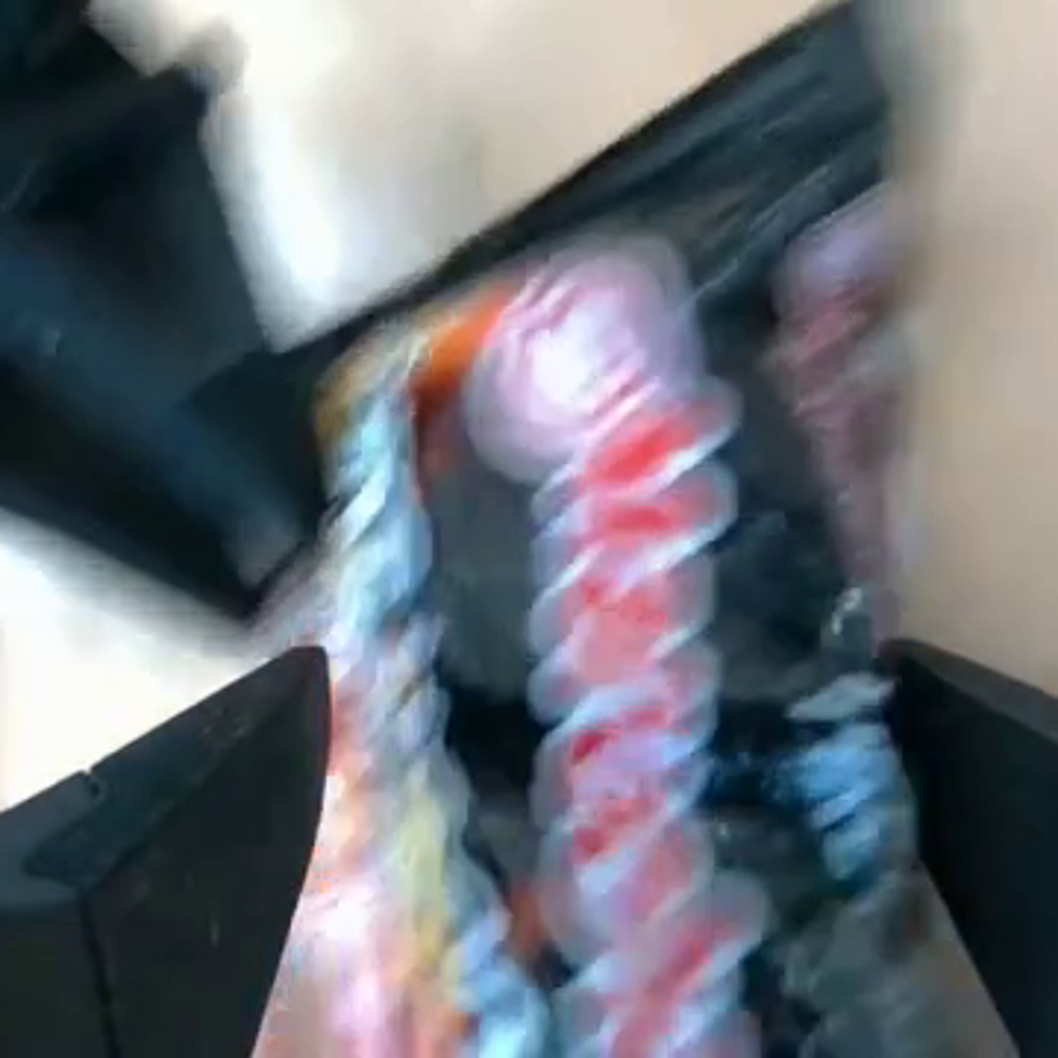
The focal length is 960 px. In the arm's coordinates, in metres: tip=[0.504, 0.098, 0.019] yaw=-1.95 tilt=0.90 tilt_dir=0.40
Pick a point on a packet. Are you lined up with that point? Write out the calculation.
Packet: at (586, 589)
Spot straight below the gripper: (615, 692)
Offset right in the image ~ 0.003 m
Offset up in the image ~ 0.011 m
Image right, in the arm's axes = (cos(yaw), sin(yaw)) = (cos(-1.95), sin(-1.95)) = (-0.370, -0.929)
Image up, in the arm's axes = (-sin(yaw), cos(yaw)) = (0.929, -0.370)
Move = offset right * image right + offset up * image up = 0.003 * (-0.370, -0.929) + 0.011 * (0.929, -0.370) = (0.009, -0.007) m
New position = tip + move = (0.504, 0.098) + (0.009, -0.007) = (0.513, 0.091) m
Distance to move = sqrt(0.009**2 + (-0.007)**2) = 0.011 m
Lined up (within 0.02 m)? 0.011 < 0.02, so yes
